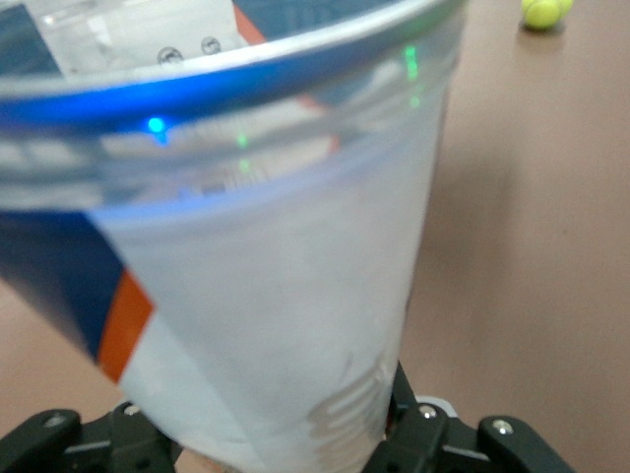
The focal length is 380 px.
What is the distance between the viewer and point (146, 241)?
80 mm

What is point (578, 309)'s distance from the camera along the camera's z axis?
32.4 centimetres

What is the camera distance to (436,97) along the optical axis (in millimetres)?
345

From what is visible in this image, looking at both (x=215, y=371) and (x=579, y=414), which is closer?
(x=215, y=371)

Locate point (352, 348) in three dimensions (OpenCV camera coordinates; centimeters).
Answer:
(0.7, 2.2, 7.9)

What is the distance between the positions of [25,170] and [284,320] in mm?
84

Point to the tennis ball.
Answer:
[546, 11]

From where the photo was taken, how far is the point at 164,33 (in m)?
0.137

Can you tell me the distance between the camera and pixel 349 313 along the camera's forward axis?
0.081 m

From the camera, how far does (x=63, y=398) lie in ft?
1.010

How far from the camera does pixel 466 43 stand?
0.601 m

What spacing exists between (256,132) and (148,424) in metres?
0.093

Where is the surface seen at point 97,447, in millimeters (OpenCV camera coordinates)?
(-59, 56, 102)

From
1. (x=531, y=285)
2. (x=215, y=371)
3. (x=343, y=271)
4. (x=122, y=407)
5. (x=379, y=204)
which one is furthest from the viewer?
(x=531, y=285)

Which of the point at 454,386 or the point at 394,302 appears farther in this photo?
the point at 454,386

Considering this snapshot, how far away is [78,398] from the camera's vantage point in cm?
30.7

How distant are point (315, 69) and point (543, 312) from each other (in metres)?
0.286

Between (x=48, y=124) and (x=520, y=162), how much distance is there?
0.454m
